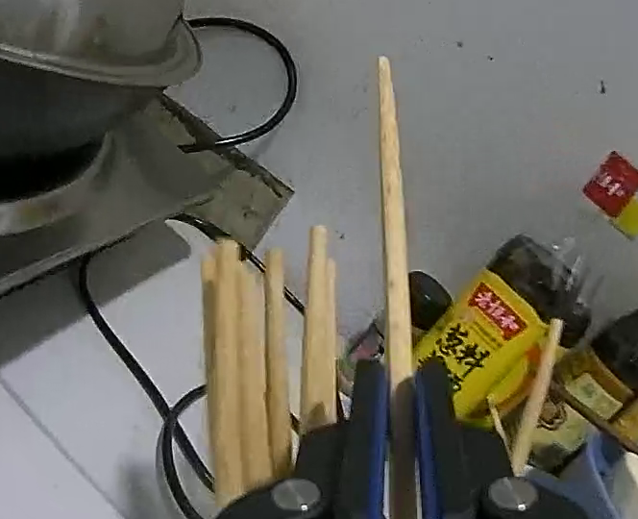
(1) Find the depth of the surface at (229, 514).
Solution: 7.8cm
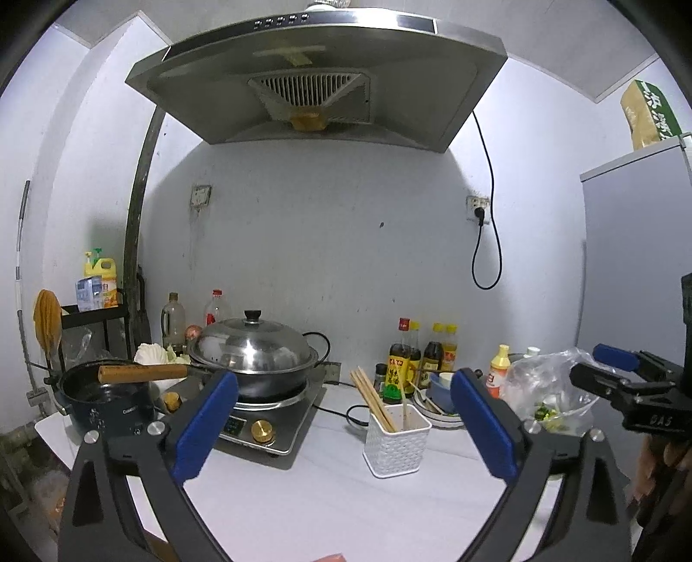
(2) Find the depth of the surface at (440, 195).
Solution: 80.5cm
